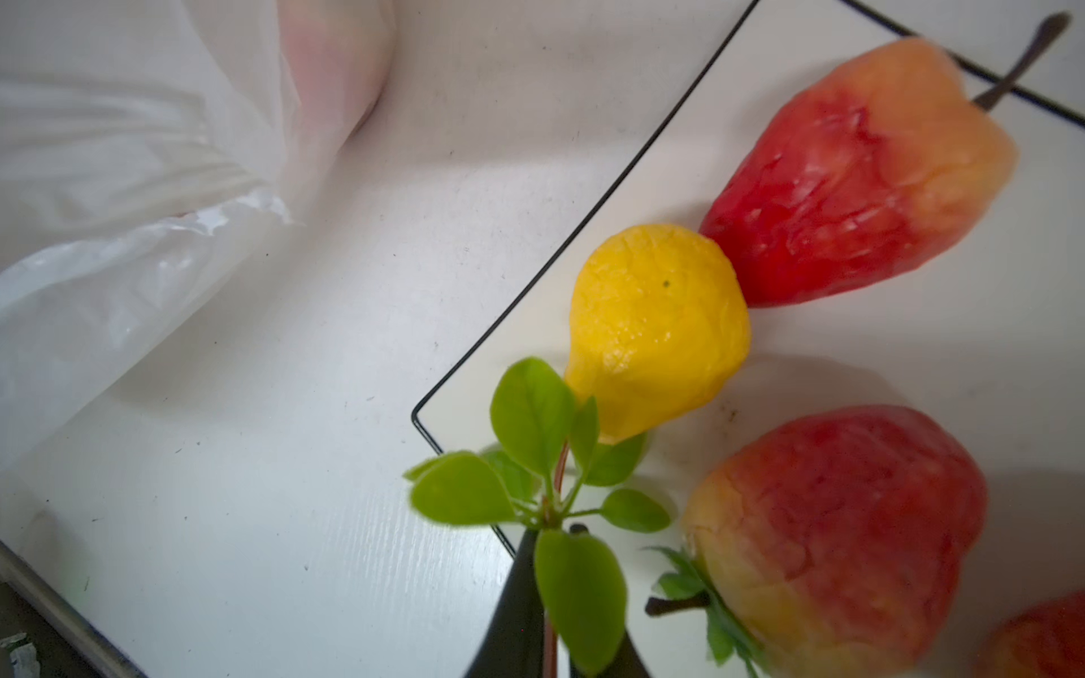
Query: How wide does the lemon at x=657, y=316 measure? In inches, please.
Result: Approximately 2.0 inches
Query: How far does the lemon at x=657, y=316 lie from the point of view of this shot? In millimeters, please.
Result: Approximately 100 millimeters
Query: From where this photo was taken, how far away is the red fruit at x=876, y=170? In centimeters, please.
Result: Approximately 8.9 centimeters
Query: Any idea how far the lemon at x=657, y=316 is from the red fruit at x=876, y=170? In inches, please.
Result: Approximately 2.3 inches
